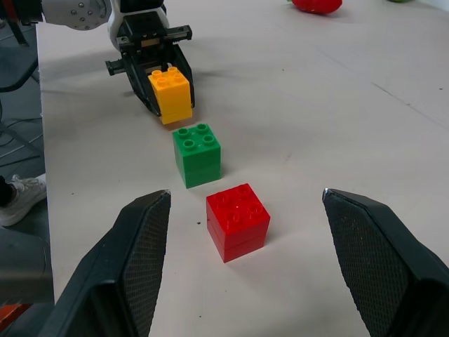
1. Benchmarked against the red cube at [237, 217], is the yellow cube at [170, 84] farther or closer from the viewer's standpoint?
Farther
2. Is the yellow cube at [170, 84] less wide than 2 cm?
No
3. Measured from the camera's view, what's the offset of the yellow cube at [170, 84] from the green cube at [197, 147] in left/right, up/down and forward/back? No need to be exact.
Left 3 cm; up 6 cm; forward 4 cm
